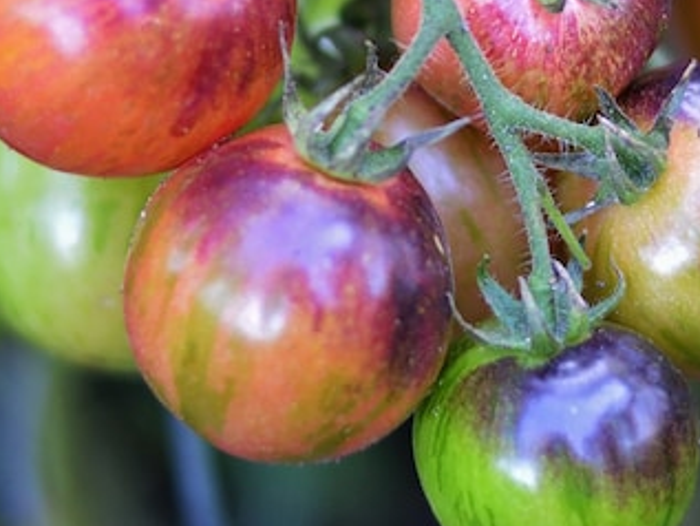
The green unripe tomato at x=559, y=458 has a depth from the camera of 0.251 m.
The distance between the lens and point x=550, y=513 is 0.252 m.
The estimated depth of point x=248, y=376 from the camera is 0.247 m.
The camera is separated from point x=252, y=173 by 0.250 m.
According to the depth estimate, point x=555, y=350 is 0.253 m from the camera.
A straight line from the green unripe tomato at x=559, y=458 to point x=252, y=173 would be 0.040 m long.
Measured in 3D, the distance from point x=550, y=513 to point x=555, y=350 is 0.016 m.
